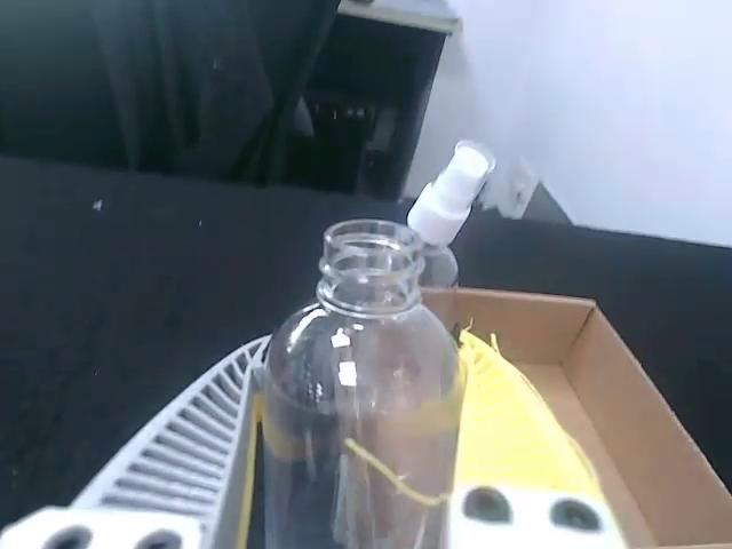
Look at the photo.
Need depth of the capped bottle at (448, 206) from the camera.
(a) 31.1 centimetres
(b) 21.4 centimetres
b
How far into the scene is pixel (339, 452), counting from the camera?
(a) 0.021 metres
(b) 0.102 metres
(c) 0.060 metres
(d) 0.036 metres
b
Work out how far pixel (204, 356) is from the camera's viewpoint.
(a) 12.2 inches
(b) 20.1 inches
a
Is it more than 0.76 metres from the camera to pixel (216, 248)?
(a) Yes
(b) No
b
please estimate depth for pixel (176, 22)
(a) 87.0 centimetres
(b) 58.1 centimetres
b
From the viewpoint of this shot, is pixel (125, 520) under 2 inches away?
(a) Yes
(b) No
b
